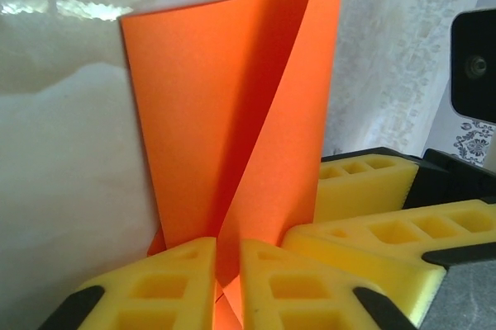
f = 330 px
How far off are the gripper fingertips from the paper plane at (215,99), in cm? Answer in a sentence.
The distance from the fingertips to the paper plane at (215,99) is 4.5 cm.

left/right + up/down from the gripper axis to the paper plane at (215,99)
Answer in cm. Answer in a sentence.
Aligning the claw with the paper plane at (215,99) in the gripper's frame takes 0.4 cm left and 4.4 cm up.

